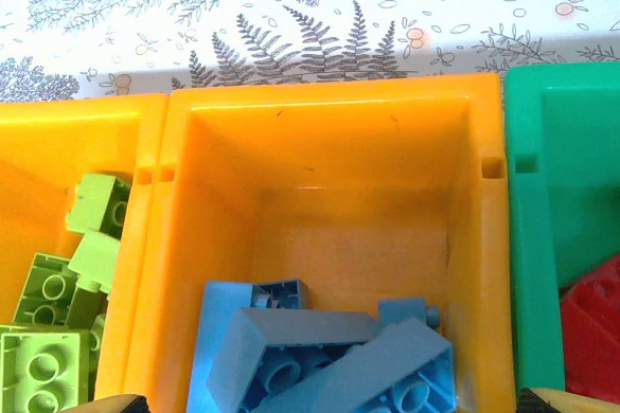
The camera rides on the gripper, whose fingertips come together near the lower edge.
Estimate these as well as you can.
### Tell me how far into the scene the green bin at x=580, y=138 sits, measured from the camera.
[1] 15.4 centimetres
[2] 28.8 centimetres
1

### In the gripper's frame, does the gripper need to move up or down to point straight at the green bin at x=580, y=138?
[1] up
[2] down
1

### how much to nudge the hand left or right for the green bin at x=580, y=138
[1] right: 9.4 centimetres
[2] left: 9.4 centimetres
1

